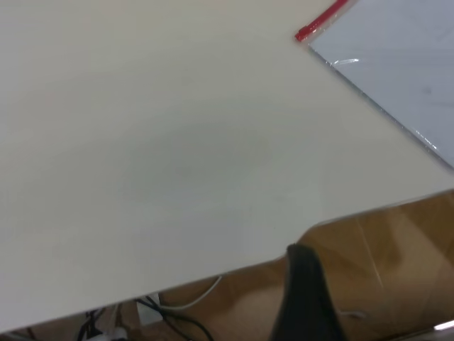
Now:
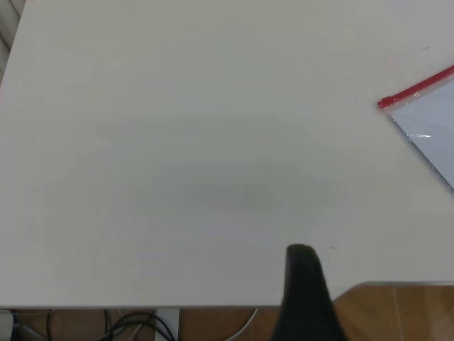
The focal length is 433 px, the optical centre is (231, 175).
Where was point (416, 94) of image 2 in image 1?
[332, 17]
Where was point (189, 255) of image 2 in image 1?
[137, 241]
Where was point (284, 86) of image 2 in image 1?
[195, 37]
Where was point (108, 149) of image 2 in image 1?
[20, 150]
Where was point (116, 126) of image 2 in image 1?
[23, 122]
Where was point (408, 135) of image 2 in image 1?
[331, 63]
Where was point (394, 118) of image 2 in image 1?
[314, 49]
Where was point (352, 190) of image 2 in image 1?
[287, 134]
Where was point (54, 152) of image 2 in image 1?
out of view
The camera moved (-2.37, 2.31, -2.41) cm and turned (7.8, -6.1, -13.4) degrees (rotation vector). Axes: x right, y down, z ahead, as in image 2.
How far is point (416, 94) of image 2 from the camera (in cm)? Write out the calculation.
Match in image 1: (332, 17)
Lens distortion: small
Without the rotation = (332, 17) rotated by (-7.8, 6.1, 13.4) degrees = (405, 109)
Parallax in y = 109 - 94 = 15 px
Pixels from centre = 109 - 175 = -66 px
Depth = (focal length * move down - pixels from centre * move ahead) / parallax = (433 * 2.31 - (-66) * (-2.41)) / 15 = (1000.23 - 159.06) / 15 = 841.17 / 15 = 56.1 cm
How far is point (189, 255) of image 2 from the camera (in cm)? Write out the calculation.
Match in image 1: (137, 241)
Lens distortion: small
Without the rotation = (137, 241) rotated by (-7.8, 6.1, 13.4) degrees = (163, 282)
Parallax in y = 282 - 255 = 27 px
Pixels from centre = 282 - 175 = 107 px
Depth = (focal length * move down - pixels from centre * move ahead) / parallax = (433 * 2.31 - 107 * (-2.41)) / 27 = (1000.23 - (-257.87)) / 27 = 1258.1 / 27 = 46.6 cm
